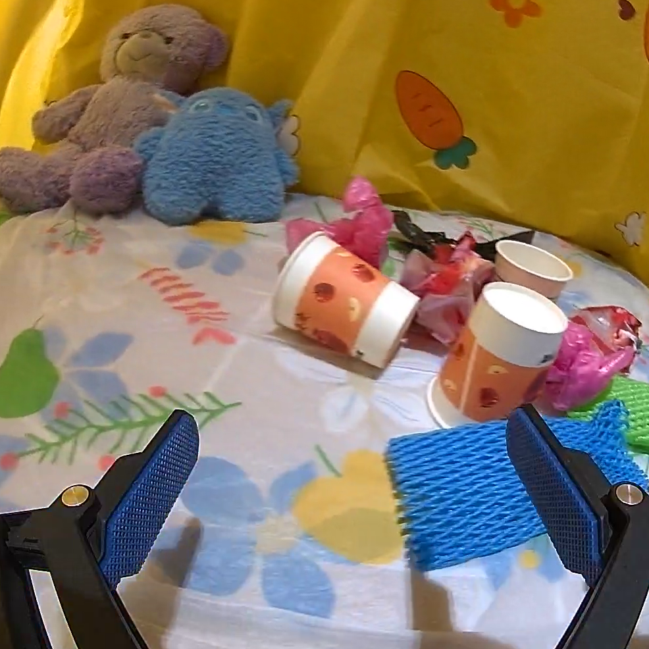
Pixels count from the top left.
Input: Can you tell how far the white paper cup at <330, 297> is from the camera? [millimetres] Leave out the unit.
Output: 246
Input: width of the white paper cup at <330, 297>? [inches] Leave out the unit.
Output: 2.3
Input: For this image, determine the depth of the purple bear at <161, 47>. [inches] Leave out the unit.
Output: 16.9
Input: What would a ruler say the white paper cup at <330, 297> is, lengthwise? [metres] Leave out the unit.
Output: 0.086
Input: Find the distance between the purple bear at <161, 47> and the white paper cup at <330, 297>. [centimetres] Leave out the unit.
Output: 47.1
